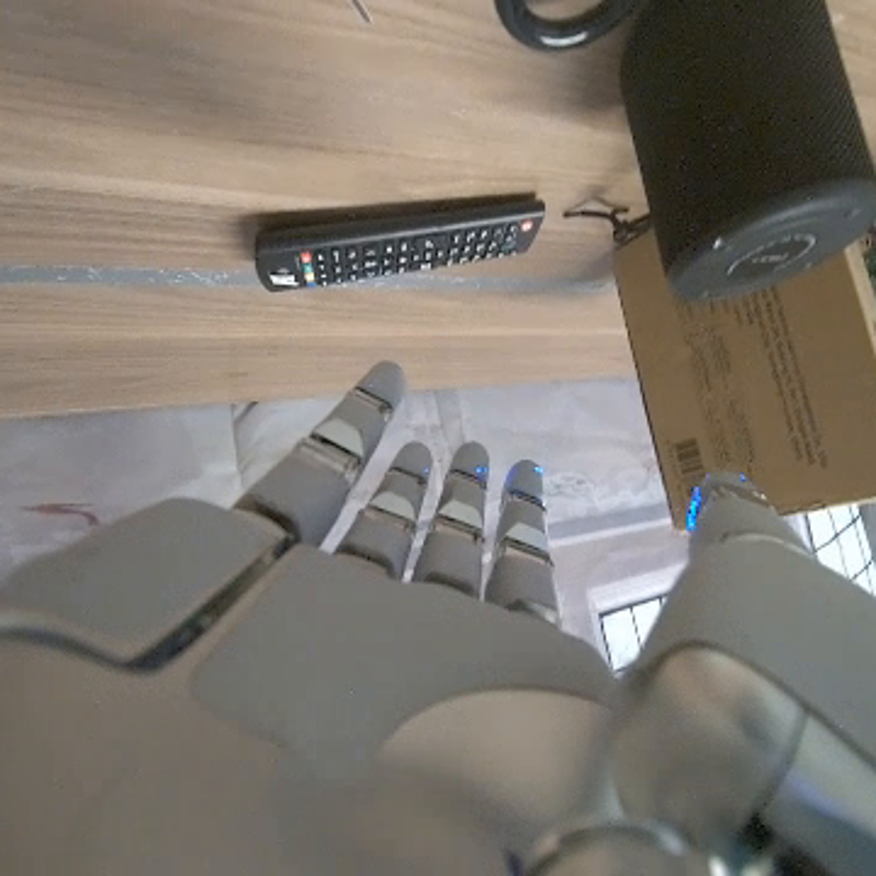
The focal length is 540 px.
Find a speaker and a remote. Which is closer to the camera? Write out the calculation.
Speaker: at (743, 135), depth ≈ 19.7 cm
Remote: at (402, 244), depth ≈ 31.0 cm
Comparison: 19.7 < 31.0
Closer: speaker
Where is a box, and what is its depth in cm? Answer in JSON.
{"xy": [779, 378], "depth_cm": 33.8}
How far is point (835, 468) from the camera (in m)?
0.319
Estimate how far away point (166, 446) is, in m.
0.541
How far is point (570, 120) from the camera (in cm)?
27.3
